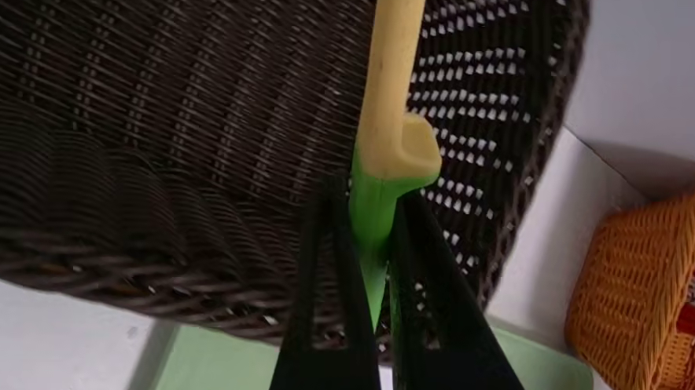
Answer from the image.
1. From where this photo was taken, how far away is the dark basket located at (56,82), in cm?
20.3 cm
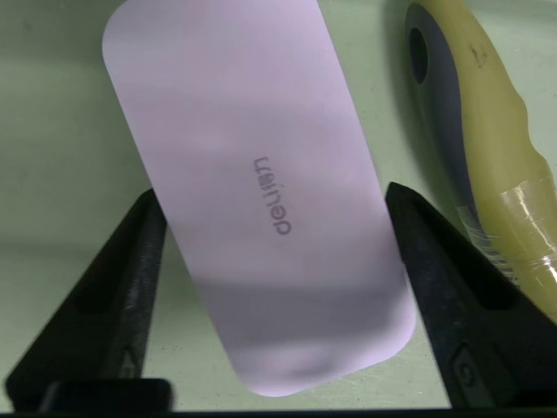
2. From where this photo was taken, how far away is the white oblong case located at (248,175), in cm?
9.7 cm
